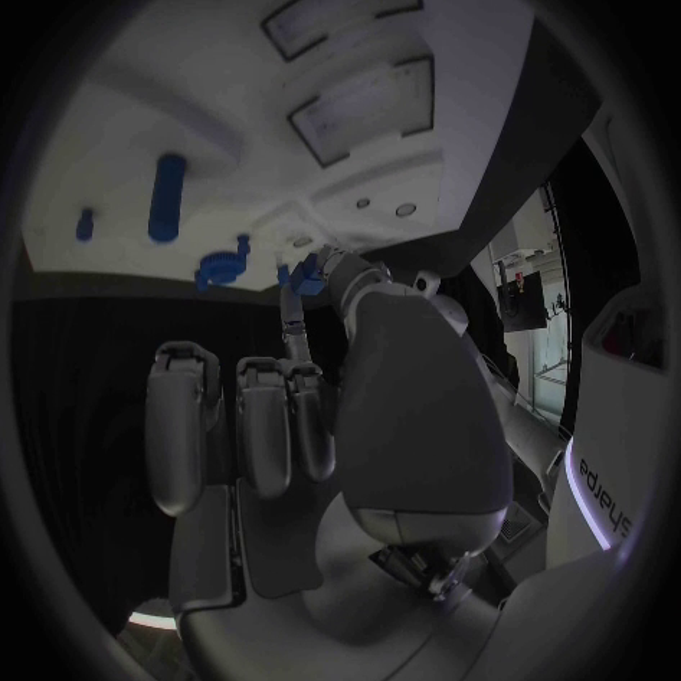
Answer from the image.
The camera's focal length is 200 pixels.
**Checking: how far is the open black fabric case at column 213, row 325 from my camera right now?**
not in view

